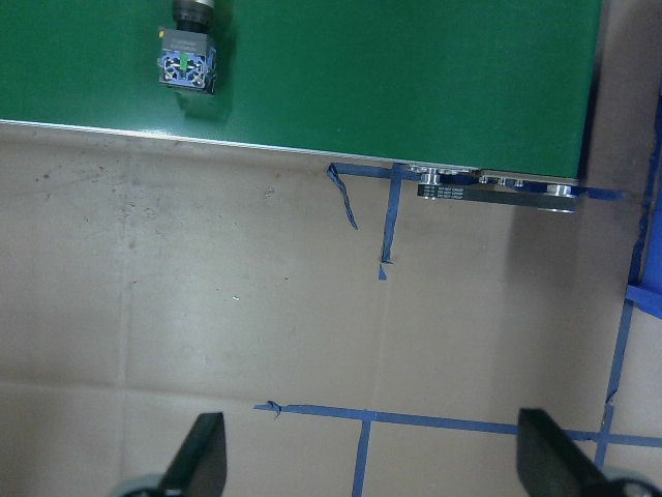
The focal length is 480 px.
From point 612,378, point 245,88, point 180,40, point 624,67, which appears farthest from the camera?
point 612,378

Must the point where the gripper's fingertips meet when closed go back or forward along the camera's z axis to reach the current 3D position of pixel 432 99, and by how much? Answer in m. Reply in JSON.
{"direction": "forward", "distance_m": 0.219}

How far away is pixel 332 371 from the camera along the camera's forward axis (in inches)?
18.71

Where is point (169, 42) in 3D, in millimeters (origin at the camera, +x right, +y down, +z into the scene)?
(-120, -151, 352)

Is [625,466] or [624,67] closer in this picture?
[624,67]

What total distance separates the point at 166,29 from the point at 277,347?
29.3cm

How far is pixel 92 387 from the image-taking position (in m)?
0.479

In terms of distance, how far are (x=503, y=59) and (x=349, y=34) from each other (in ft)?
0.400

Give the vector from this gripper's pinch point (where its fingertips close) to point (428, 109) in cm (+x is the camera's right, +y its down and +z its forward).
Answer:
(6.4, -16.8, 22.0)

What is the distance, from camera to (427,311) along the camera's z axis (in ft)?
1.535

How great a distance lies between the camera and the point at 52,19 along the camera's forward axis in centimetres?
37.6

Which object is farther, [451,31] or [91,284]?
[91,284]

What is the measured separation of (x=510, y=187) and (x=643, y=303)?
0.174 m

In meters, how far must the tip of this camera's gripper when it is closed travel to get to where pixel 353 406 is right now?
0.334

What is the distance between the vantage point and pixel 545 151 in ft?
1.250

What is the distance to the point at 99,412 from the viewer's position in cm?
48.2

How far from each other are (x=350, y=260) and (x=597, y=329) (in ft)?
0.823

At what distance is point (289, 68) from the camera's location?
0.378m

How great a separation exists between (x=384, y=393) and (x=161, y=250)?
0.849 feet

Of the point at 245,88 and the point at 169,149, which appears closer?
the point at 245,88

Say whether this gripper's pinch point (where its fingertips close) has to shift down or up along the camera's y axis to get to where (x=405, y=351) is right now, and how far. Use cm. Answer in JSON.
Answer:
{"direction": "down", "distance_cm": 4.3}

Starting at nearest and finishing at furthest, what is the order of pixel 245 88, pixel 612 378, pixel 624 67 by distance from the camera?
pixel 245 88
pixel 624 67
pixel 612 378

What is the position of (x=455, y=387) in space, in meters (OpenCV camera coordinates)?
(0.121, 0.138, 0.476)

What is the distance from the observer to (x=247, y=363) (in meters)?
0.475

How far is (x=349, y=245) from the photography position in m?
0.461

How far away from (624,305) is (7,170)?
0.606m

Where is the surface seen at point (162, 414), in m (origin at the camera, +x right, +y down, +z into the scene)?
(-0.171, 0.166, 0.482)
